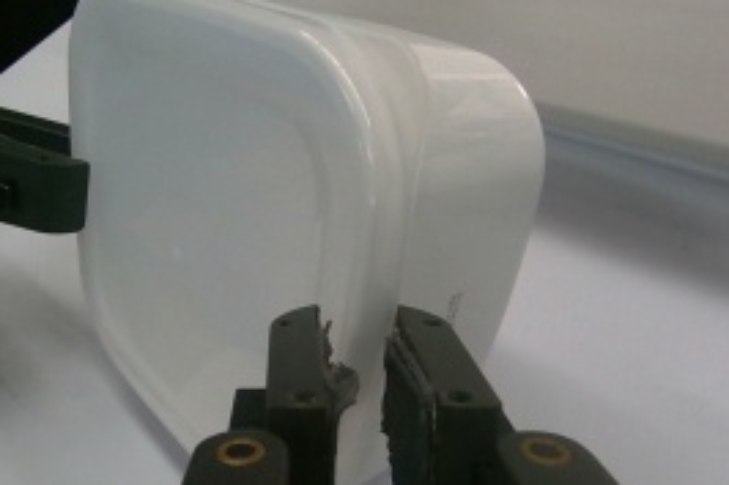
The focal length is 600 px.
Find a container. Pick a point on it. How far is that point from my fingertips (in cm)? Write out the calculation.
Where the fingertips would meet: pixel (350, 357), depth ~ 11.2 cm
Container: pixel (311, 146), depth ~ 10.8 cm
Forward = object depth - fingertip depth = 10.8 - 11.2 = -0.4 cm
Right of the fingertips ~ -0.7 cm
Down from the fingertips ~ -3.8 cm
Distance = sqrt(forward**2 + right**2 + down**2) = sqrt((-0.4)**2 + (-0.7)**2 + (-3.8)**2) = 3.9 cm
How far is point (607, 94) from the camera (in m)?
0.217
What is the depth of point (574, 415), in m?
0.172
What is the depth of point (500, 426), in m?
0.075
